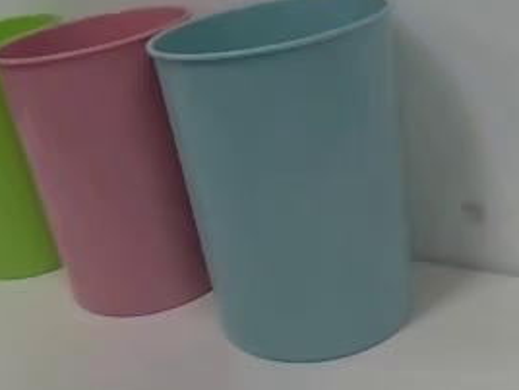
real length of the light blue bin located at [291, 148], in mm?
That's around 265 mm.

How much distance separates the camera from the pink bin located at [93, 123], in mm?
The depth is 557 mm.

Width across the light blue bin located at [291, 148], please. Answer in mm.
roughly 143 mm

Between the pink bin located at [93, 123] and the light blue bin located at [291, 148], how far is it, in mm?
Roughly 170 mm in a straight line.

